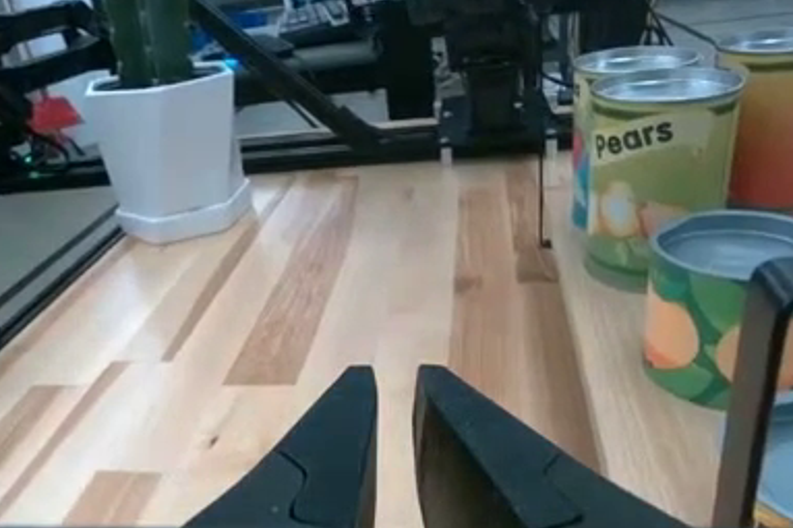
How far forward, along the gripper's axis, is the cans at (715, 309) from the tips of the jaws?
5 inches.
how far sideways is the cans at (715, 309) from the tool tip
Right 5 inches.
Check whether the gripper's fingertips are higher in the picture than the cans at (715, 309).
No.
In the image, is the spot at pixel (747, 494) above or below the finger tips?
Below.
